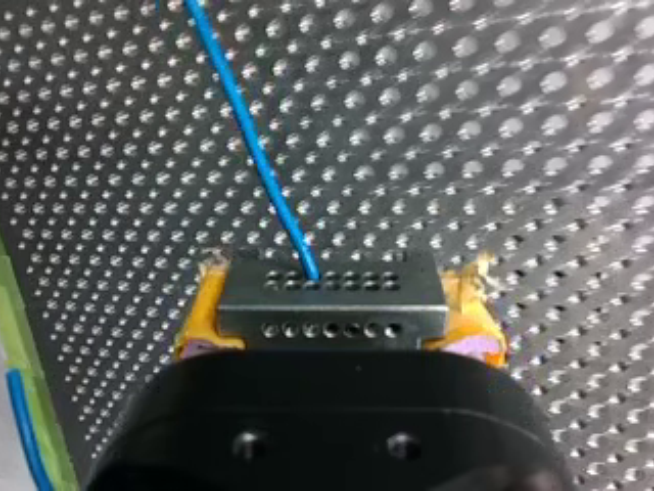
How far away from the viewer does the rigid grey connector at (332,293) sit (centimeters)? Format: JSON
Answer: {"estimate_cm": 12}
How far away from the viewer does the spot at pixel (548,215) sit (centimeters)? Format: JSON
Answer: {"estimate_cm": 31}
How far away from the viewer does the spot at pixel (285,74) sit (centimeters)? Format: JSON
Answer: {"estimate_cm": 34}
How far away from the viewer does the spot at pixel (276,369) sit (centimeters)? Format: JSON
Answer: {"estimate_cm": 9}
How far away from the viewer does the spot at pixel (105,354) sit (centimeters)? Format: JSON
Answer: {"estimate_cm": 49}
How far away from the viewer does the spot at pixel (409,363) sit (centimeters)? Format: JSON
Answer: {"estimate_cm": 9}
